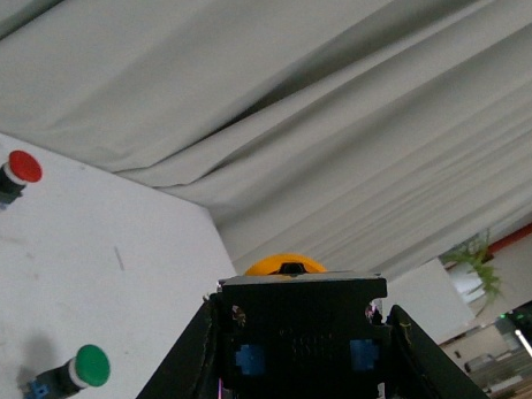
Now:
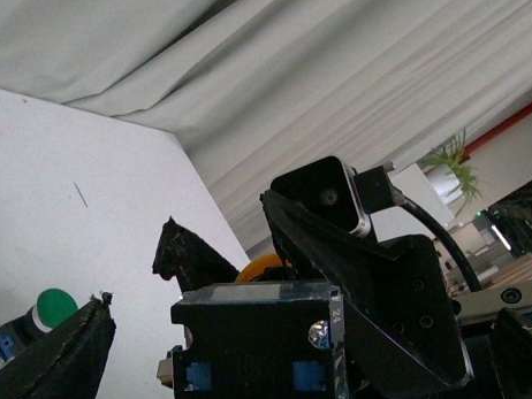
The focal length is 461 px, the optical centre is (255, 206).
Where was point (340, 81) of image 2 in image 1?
[369, 175]
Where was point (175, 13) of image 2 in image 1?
[226, 105]
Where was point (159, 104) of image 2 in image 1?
[199, 180]
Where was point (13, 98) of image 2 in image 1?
[73, 164]
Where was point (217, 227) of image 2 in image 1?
hidden
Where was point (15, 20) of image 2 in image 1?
[91, 102]
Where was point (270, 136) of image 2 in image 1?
[298, 219]
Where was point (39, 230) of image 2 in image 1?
[80, 287]
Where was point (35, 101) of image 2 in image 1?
[90, 169]
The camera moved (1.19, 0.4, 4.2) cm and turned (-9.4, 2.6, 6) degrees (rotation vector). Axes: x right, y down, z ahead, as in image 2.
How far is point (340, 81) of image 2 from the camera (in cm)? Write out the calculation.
Same point in image 1: (369, 175)
Lens distortion: small
With the camera's turn undone = (369, 175) rotated by (9.4, -2.6, -6) degrees = (342, 87)
Shift in y = 87 - 81 = 6 px, too small to triangulate
Depth ≈ 90.3 cm
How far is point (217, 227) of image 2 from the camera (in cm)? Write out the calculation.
Same point in image 1: hidden, so can't triangulate
Depth ≈ 93.9 cm
